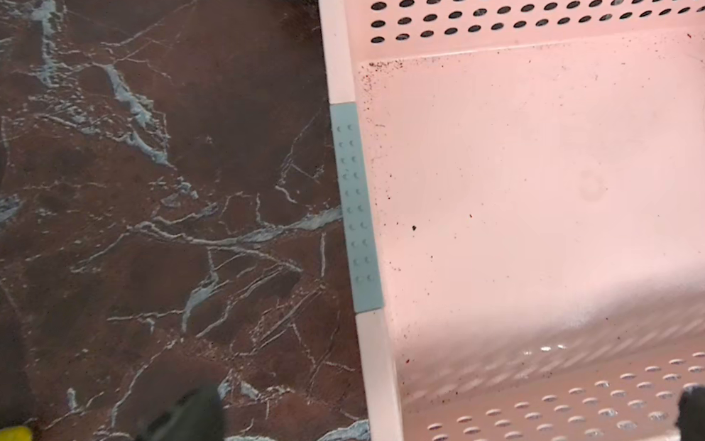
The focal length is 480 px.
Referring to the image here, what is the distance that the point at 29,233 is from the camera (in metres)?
0.284

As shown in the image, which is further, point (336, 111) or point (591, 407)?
point (591, 407)

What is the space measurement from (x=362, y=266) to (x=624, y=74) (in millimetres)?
226

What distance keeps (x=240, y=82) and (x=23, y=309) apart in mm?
147

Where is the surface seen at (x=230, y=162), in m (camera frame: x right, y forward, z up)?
(-0.066, 0.286, 0.032)

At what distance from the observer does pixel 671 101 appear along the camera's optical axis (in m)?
0.280

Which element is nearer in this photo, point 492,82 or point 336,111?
point 336,111

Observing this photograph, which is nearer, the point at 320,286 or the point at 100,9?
the point at 320,286

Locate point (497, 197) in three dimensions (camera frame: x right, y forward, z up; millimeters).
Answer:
(87, 276, 13)

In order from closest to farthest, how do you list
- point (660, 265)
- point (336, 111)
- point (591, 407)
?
point (336, 111)
point (591, 407)
point (660, 265)

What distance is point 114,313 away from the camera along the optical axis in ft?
0.910

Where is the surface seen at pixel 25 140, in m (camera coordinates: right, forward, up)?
(-0.169, 0.291, 0.043)

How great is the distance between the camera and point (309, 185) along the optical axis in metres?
0.283

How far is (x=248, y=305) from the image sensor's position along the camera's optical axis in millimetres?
276

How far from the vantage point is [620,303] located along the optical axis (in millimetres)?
265

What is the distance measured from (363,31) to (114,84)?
0.144 m

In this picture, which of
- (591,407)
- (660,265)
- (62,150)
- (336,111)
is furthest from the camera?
(62,150)

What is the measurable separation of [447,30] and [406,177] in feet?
0.283

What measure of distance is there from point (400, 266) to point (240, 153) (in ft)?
0.355

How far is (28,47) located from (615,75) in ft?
1.158

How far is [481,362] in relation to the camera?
0.265 metres

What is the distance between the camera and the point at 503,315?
268 millimetres

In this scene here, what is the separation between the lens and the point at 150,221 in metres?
0.283
